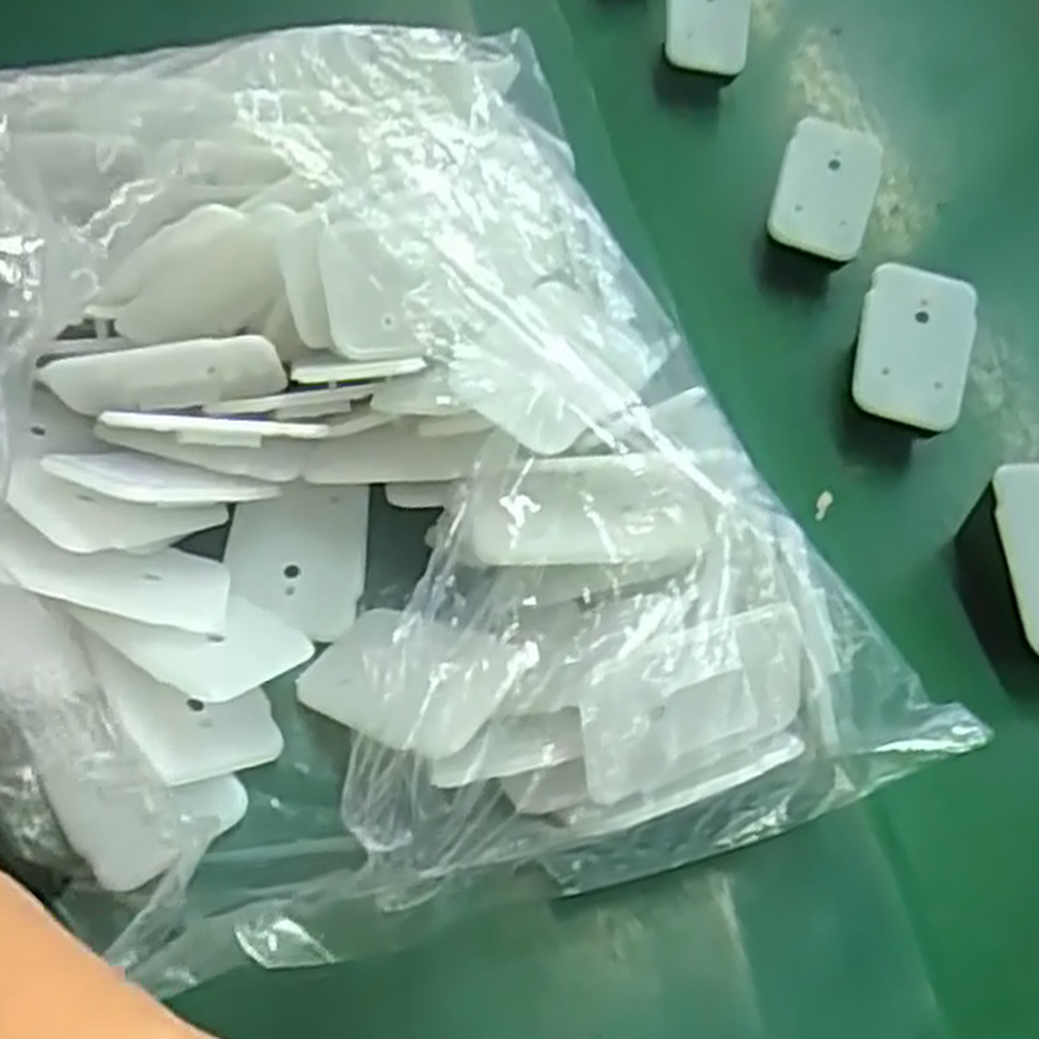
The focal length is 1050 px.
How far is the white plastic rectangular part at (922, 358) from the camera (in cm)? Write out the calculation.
Endpoints: (928, 271), (898, 423)
True span ≈ 6.0 cm
Span in the image = sqrt((928 - 898)^2 + (423 - 271)^2) = 155 px
Depth = focal length * true span / span in the image = 1050 * 6.0 / 155 = 40.6 cm
